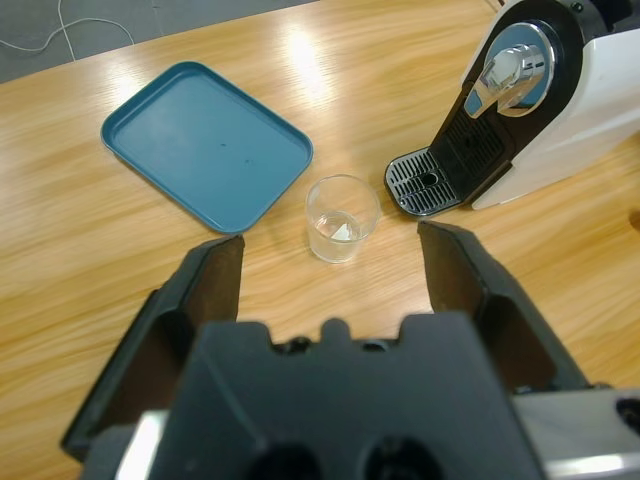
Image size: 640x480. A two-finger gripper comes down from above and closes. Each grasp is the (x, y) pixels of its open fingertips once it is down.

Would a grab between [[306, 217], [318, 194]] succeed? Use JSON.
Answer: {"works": false, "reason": "too_narrow"}

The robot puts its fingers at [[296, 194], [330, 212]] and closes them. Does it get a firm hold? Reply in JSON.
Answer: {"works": true}

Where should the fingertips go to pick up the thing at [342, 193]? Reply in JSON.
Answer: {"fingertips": [[299, 202], [326, 209]]}

